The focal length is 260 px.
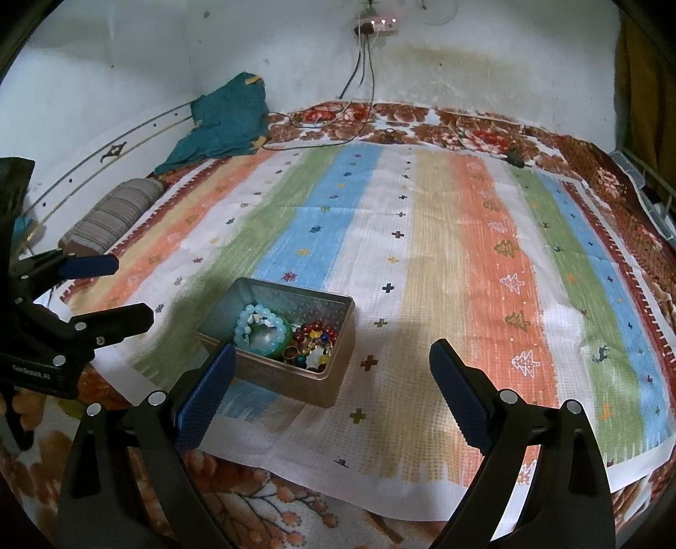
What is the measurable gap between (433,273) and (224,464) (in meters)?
0.336

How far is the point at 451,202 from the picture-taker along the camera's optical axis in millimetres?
469

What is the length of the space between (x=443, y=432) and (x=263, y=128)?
1.111 m

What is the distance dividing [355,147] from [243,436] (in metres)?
0.776

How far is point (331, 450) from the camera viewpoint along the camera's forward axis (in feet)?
0.603

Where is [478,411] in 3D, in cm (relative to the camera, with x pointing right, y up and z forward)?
(4.6, -4.4, 6.7)

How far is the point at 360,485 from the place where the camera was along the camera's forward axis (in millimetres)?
154

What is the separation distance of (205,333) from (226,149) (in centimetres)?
84.4

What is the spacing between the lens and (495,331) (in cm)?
27.2

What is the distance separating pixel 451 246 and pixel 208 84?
4.696 ft

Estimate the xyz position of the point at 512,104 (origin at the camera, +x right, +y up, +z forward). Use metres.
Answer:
(0.710, 0.694, 0.697)

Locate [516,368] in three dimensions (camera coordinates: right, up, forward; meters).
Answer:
(0.204, -0.106, 0.230)

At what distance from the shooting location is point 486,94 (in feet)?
2.361

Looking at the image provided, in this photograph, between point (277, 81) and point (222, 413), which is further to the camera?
point (277, 81)

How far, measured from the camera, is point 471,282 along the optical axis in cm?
33.0

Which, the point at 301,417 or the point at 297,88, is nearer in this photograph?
the point at 301,417

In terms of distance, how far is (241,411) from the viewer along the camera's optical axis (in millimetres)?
207

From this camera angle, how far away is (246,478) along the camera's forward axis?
0.152 meters

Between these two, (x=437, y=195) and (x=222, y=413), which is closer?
(x=222, y=413)

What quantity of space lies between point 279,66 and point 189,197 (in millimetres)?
778

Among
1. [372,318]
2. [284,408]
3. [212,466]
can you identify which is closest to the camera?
[212,466]

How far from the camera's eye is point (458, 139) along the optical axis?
72.4cm

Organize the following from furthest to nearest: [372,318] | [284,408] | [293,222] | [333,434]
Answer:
1. [293,222]
2. [372,318]
3. [284,408]
4. [333,434]
